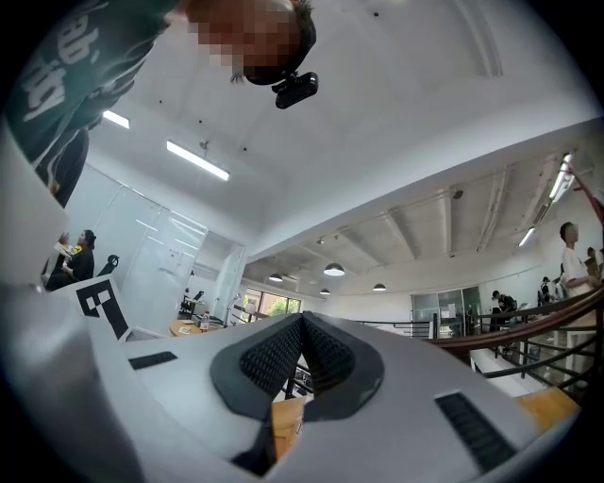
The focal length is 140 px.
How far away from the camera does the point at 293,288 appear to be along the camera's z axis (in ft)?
18.064

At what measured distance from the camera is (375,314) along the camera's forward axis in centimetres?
447.0

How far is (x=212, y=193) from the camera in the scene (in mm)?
3015

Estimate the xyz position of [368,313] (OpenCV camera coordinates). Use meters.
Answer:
(2.435, 2.644, 4.648)

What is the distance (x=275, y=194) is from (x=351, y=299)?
471.7cm

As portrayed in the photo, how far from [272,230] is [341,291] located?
408.7cm

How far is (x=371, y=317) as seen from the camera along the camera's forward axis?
14.818 ft

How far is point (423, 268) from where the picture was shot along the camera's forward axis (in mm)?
3862

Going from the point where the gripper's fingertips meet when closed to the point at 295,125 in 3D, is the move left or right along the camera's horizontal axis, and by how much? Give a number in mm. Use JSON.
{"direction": "left", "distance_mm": 96}

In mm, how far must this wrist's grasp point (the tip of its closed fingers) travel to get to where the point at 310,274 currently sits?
5736

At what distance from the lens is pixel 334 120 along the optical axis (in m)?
1.809

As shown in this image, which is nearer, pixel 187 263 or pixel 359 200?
pixel 359 200

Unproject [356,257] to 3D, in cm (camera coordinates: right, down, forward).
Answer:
(179.8, 51.0, 456.1)

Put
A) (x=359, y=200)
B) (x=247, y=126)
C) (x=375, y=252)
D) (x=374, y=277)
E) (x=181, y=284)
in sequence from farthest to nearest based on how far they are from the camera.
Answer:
1. (x=374, y=277)
2. (x=375, y=252)
3. (x=181, y=284)
4. (x=247, y=126)
5. (x=359, y=200)

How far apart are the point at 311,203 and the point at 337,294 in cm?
454.5

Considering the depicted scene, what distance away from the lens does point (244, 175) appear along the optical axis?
2828 millimetres

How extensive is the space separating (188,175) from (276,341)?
3814 millimetres

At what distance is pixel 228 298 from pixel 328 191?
3.008 m

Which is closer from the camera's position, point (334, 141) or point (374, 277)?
point (334, 141)

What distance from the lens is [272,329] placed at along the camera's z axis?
0.074 meters

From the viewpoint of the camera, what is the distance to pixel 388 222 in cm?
310.6

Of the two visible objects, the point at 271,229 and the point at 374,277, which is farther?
the point at 374,277

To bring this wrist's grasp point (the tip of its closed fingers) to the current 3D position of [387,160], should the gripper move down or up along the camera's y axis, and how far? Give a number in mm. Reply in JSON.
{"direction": "up", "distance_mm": 886}

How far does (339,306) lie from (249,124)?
20.172 ft

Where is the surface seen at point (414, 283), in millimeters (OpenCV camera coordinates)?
(3731, 1385, 3919)

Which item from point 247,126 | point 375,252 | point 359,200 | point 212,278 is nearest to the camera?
point 359,200

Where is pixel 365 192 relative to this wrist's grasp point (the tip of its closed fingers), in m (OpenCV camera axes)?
(0.633, -0.535, 1.193)
